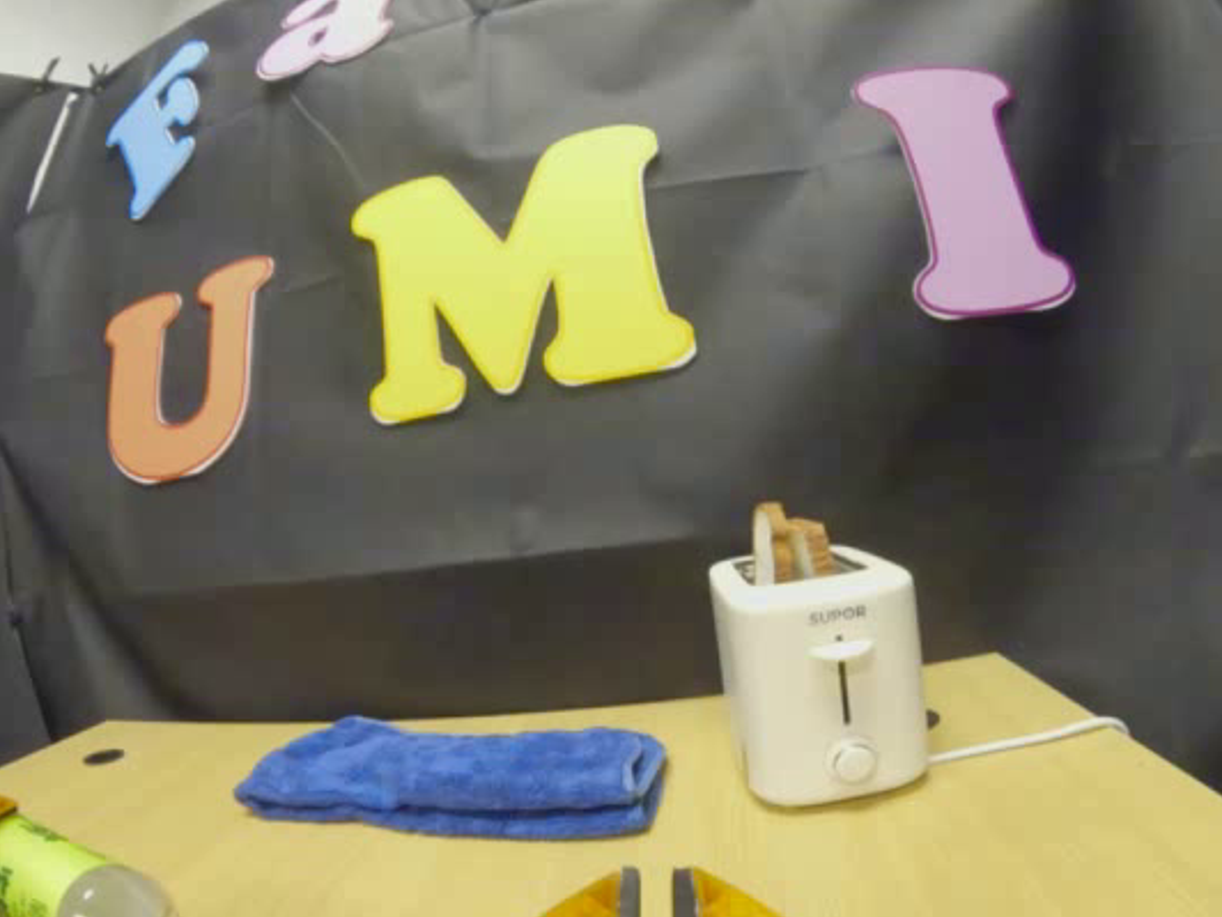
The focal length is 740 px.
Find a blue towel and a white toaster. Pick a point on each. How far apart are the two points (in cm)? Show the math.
Blue towel: at (529, 787), depth ≈ 45.6 cm
White toaster: at (825, 630), depth ≈ 42.8 cm
Gap in the image plane ≈ 22.1 cm
Depth gap = 45.6 - 42.8 = 2.8 cm
Straight-line distance = sqrt(gap in the image plane^2 + depth gap^2) = sqrt(22.1^2 + 2.8^2) = 22.3 cm
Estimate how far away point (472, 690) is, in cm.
72.0
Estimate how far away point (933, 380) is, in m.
0.613
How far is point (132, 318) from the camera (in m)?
0.793
